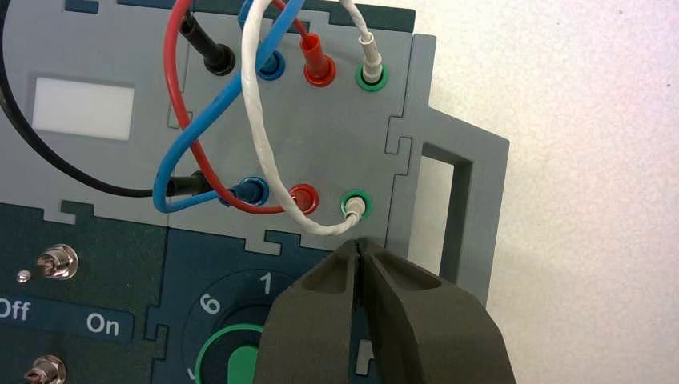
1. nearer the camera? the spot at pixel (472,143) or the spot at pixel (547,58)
The spot at pixel (472,143) is the nearer one.
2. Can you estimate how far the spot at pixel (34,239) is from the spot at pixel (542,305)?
Around 0.296 m, point to point.
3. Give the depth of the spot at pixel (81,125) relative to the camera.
Looks like 0.159 m.
